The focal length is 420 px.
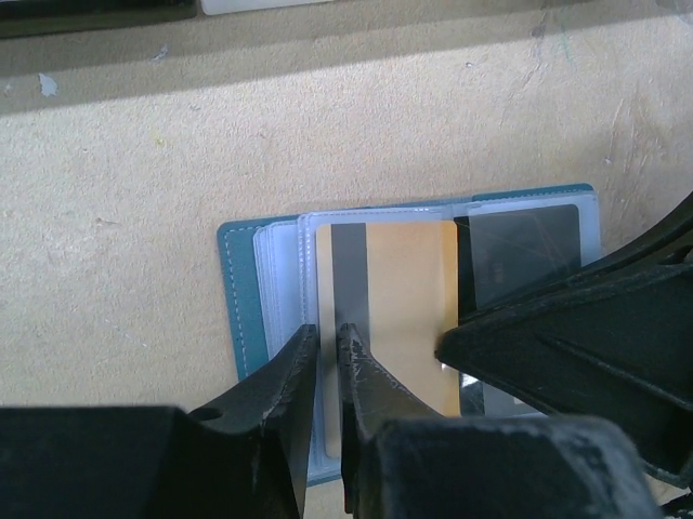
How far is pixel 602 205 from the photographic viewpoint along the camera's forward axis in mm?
193

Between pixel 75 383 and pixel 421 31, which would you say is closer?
pixel 75 383

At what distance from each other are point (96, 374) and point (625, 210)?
0.761ft

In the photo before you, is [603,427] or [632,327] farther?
[632,327]

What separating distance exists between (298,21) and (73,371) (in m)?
0.15

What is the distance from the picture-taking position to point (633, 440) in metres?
0.13

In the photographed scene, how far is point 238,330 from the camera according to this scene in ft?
0.51

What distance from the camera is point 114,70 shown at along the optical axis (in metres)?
0.14

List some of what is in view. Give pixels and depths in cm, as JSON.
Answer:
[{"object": "blue card holder", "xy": [240, 303], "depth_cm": 15.4}, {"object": "dark card", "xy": [520, 243], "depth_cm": 17.0}]

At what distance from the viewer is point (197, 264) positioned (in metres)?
0.15

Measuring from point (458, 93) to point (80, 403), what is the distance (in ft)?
0.60

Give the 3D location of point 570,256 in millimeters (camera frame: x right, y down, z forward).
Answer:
(90, -3, 174)

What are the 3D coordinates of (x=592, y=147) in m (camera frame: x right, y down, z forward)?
(0.109, -0.052, 0.189)

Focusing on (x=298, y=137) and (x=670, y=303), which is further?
(x=298, y=137)

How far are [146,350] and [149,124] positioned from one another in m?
0.08

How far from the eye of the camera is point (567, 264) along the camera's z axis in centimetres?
17.4

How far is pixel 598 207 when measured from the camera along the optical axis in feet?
0.59

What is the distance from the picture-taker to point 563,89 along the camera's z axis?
0.18 metres
